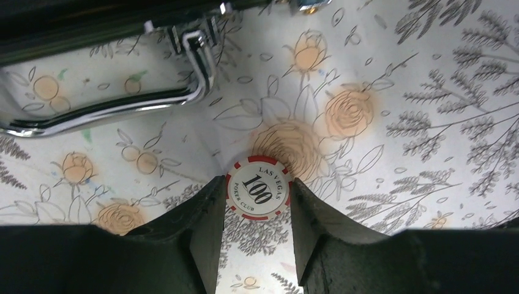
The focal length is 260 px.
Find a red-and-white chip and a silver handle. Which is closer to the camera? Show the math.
Red-and-white chip: pixel (258, 176), depth ≈ 14.9 cm
Silver handle: pixel (145, 102), depth ≈ 12.7 cm
Depths: 12.7 < 14.9
Closer: silver handle
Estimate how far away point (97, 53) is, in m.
0.128
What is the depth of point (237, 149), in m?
0.147
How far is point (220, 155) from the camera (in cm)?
14.7
